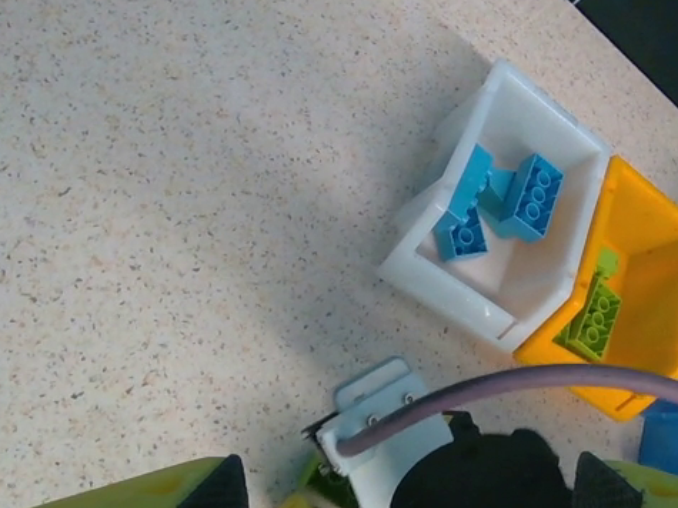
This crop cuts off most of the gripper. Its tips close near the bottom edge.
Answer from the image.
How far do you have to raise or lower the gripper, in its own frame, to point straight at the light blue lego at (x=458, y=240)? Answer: down 8.9 centimeters
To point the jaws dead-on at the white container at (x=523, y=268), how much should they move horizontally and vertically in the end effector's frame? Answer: right 8.7 centimeters, down 11.7 centimeters
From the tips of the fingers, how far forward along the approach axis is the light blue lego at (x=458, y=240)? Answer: 32.2 centimeters
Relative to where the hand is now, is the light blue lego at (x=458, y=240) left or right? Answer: right
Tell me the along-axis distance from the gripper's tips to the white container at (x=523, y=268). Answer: 33.0 centimeters
